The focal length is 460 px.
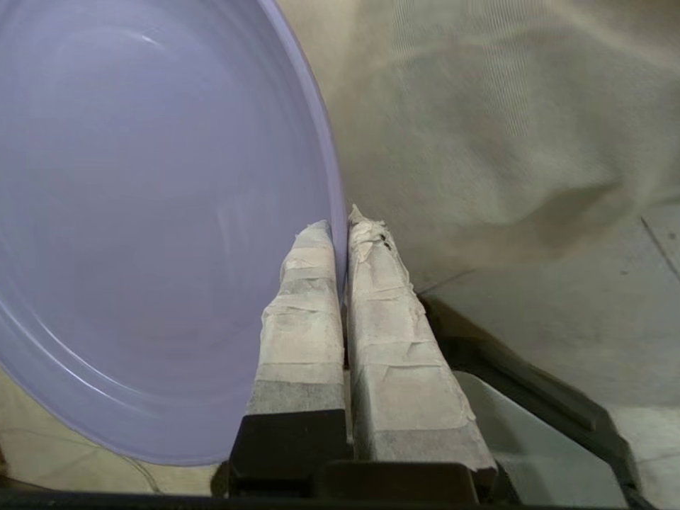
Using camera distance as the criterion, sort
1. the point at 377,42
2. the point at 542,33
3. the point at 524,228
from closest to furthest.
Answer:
the point at 542,33, the point at 377,42, the point at 524,228

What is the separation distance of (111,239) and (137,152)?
0.040 m

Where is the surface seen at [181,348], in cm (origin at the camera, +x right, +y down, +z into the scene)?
(-6.6, 3.9, 18.7)

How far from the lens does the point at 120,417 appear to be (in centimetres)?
18.7

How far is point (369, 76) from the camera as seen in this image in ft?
0.566

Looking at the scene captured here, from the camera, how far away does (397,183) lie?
7.63 inches

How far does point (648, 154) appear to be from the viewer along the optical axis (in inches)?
6.16

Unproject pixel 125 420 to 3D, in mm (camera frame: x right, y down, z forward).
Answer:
(-91, 70, 186)

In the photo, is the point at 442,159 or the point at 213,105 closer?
the point at 213,105

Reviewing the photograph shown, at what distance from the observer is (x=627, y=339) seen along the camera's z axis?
61.4cm

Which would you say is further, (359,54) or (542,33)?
(359,54)

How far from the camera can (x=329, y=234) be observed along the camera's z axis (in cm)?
12.8

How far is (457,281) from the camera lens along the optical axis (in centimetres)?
68.0

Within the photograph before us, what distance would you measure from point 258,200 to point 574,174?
0.113 meters

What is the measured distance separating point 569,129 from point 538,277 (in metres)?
0.516

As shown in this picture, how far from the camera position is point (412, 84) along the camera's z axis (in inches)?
6.73

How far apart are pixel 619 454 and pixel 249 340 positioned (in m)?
0.425

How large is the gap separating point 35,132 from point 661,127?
220mm

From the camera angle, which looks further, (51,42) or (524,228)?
(524,228)

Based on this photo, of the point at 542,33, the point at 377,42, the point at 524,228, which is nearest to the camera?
the point at 542,33

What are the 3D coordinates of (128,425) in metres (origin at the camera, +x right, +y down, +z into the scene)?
(-0.089, 0.071, 0.185)

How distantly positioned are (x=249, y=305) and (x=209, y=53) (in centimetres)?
8.7

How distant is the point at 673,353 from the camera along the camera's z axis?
598mm
